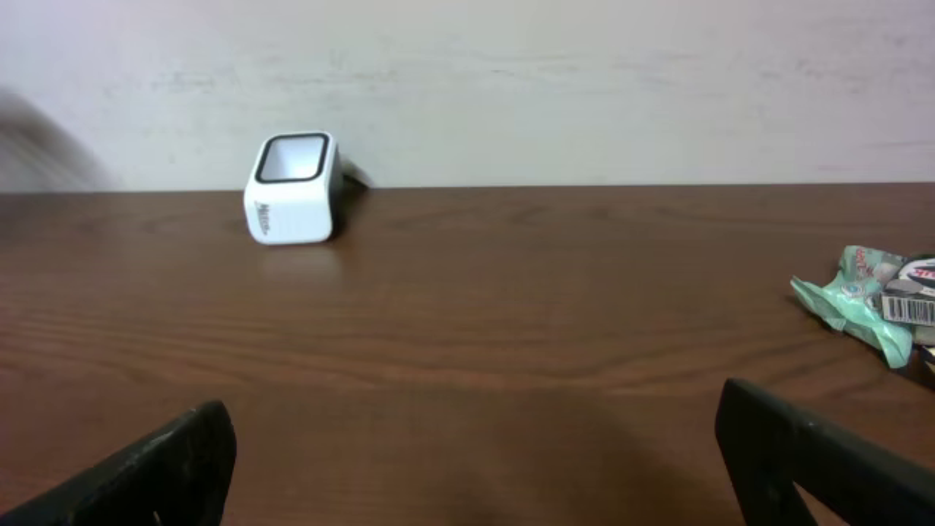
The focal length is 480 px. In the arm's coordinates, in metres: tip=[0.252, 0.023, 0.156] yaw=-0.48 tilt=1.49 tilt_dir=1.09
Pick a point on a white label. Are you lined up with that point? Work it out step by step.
White label: at (910, 310)
Where the gripper would land, going straight down: below the image
Error right in the image ≈ 0.292 m
Error up in the image ≈ 0.191 m
Image right, in the arm's axes = (cos(yaw), sin(yaw)) = (cos(-0.48), sin(-0.48)) = (0.887, -0.462)
Image up, in the arm's axes = (-sin(yaw), cos(yaw)) = (0.462, 0.887)
Move = error right × image right + error up × image up = 0.292 × (0.887, -0.462) + 0.191 × (0.462, 0.887) = (0.347, 0.035) m
New position = tip + move = (0.252, 0.023) + (0.347, 0.035) = (0.599, 0.058) m
Length of the move = √(0.347² + 0.035²) = 0.349 m
Lined up (within 0.02 m)? 0.349 ≥ 0.02, so no
